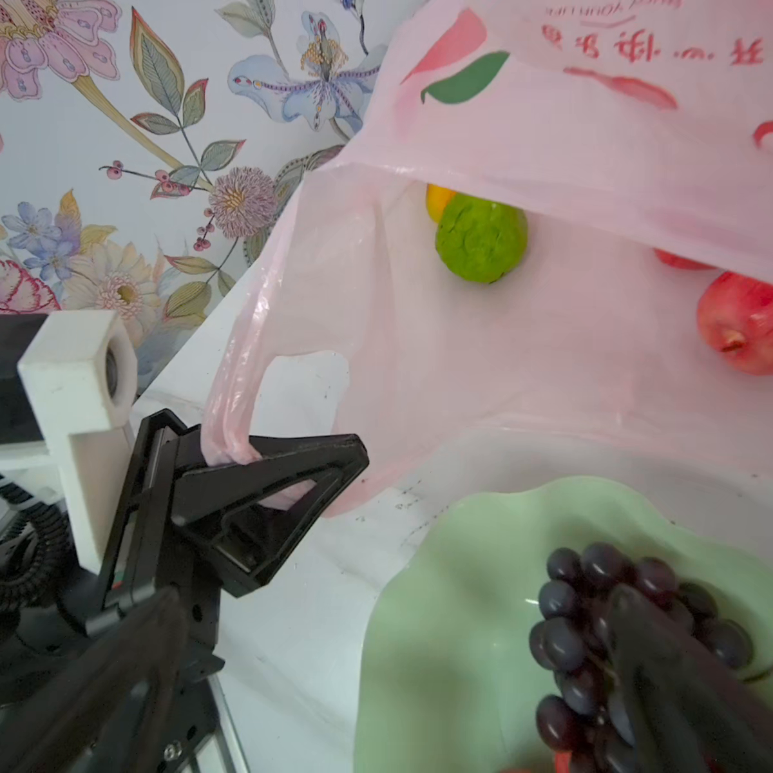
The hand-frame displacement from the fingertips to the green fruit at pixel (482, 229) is 7.4 cm right, 2.6 cm up and 27.7 cm forward.
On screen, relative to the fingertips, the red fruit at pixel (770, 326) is higher.
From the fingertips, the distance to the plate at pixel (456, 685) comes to 21.1 cm.
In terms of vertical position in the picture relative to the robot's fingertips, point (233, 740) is further down.
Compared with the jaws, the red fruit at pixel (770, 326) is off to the right.
